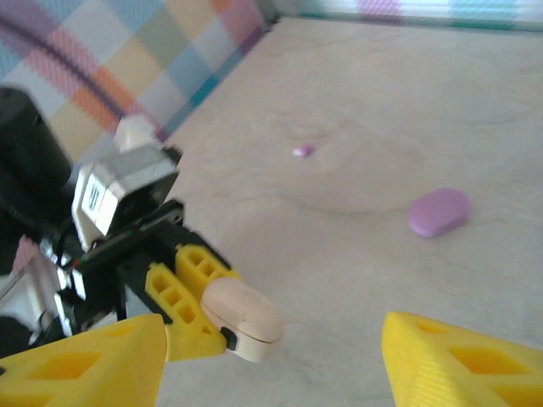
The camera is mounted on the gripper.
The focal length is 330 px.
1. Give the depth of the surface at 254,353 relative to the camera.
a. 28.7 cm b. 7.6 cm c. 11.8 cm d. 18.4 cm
d.
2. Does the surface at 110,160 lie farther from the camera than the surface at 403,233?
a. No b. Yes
a.
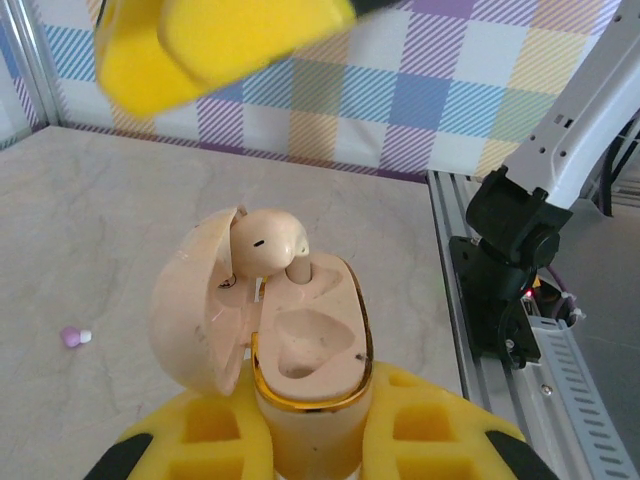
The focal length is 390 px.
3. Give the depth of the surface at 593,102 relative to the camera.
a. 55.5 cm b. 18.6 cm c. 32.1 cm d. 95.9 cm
c.
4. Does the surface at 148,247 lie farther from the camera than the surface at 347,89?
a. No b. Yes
a.
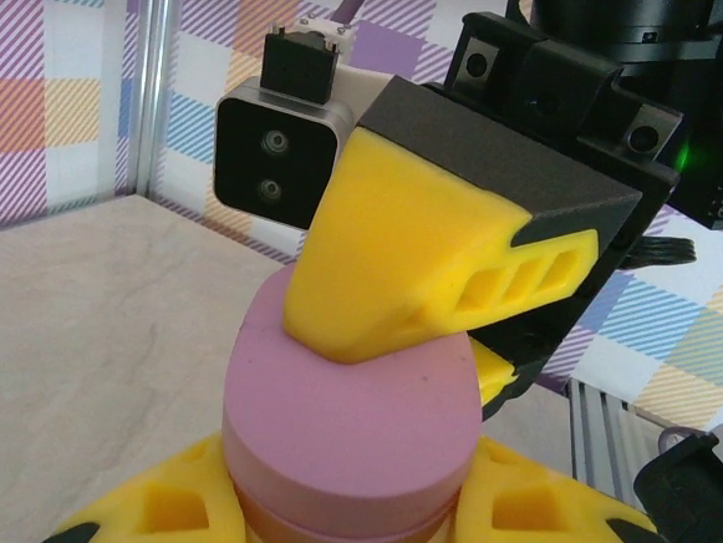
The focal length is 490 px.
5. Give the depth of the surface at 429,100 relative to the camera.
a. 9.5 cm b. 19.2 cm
a.
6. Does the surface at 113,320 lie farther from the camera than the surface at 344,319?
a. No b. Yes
b.
